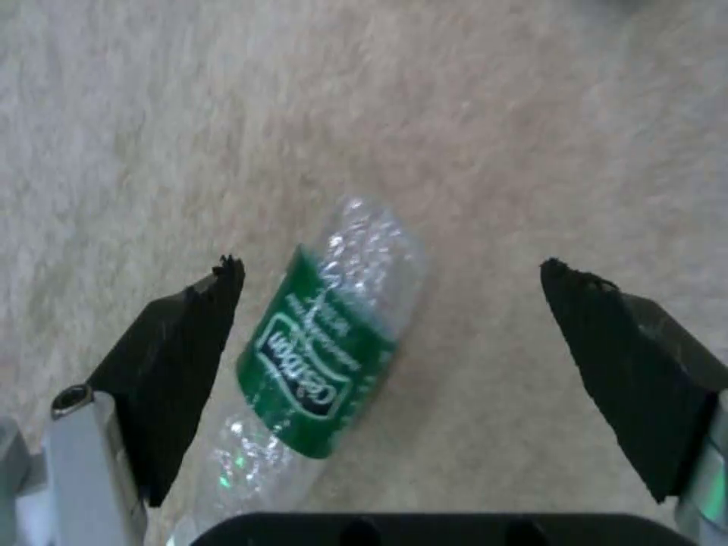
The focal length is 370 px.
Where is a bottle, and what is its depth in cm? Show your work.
Position in the image: (319, 349)
Edges: (240, 357), (354, 417)
Span in pixels = √((354 − 240)² + (417 − 357)²) = 129 px
Physical span ≈ 5.5 cm
Distance = focal length × physical span ÷ span in pixels = 370 × 5.5 ÷ 129 = 15.8 cm
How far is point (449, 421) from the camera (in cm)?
19.9
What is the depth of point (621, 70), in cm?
20.6
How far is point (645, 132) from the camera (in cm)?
20.1
